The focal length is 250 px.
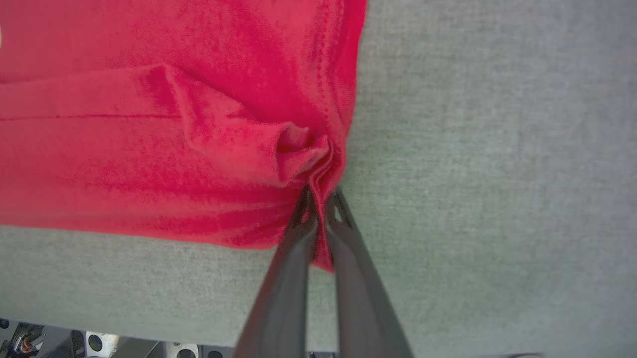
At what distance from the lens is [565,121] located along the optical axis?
9.1cm

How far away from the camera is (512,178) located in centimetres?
9.5

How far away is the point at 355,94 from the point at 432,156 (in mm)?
38

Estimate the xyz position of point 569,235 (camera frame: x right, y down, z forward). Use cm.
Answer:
(10.6, 2.5, 9.8)

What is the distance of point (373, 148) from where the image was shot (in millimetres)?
94

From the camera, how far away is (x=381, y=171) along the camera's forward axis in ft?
0.315

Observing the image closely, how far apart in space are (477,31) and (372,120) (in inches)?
1.93

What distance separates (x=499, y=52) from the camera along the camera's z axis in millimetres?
87

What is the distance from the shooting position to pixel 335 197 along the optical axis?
0.094 meters

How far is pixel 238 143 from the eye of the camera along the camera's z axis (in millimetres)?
86

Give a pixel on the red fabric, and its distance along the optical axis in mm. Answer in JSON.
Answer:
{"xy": [199, 124], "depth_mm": 88}

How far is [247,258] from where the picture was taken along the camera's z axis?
0.348 feet

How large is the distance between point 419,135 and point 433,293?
0.069 m

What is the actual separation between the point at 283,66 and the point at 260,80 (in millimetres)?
10

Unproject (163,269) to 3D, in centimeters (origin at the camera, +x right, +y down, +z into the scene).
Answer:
(-7.0, 4.2, 10.9)
